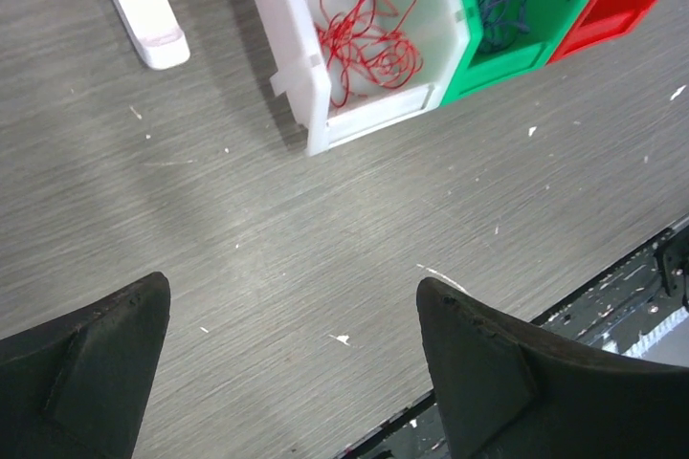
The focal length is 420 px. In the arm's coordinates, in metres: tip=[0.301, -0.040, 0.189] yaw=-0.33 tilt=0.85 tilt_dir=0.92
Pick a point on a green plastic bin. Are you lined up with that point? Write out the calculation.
Green plastic bin: pixel (485, 69)
Going straight down, the gripper lands at: (216, 238)
Offset right in the image ≈ 0.209 m
Offset up in the image ≈ 0.135 m
Image right, in the arm's axes = (cos(yaw), sin(yaw)) = (cos(-0.33), sin(-0.33)) = (0.946, -0.324)
Image up, in the arm's axes = (-sin(yaw), cos(yaw)) = (0.324, 0.946)
Move = offset right × image right + offset up × image up = 0.209 × (0.946, -0.324) + 0.135 × (0.324, 0.946) = (0.241, 0.060) m
Target = tip + move = (0.301, -0.040) + (0.241, 0.060) = (0.542, 0.020) m
Distance to move = √(0.241² + 0.060²) = 0.248 m
Lined up (within 0.02 m)? 0.248 ≥ 0.02, so no
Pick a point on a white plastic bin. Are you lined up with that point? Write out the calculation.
White plastic bin: pixel (434, 26)
Going straight down, the gripper lands at: (216, 238)
Offset right in the image ≈ 0.144 m
Offset up in the image ≈ 0.152 m
Image right, in the arm's axes = (cos(yaw), sin(yaw)) = (cos(-0.33), sin(-0.33)) = (0.946, -0.324)
Image up, in the arm's axes = (-sin(yaw), cos(yaw)) = (0.324, 0.946)
Move = offset right × image right + offset up × image up = 0.144 × (0.946, -0.324) + 0.152 × (0.324, 0.946) = (0.185, 0.097) m
Target = tip + move = (0.301, -0.040) + (0.185, 0.097) = (0.486, 0.057) m
Distance to move = √(0.185² + 0.097²) = 0.209 m
Lined up (within 0.02 m)? 0.209 ≥ 0.02, so no
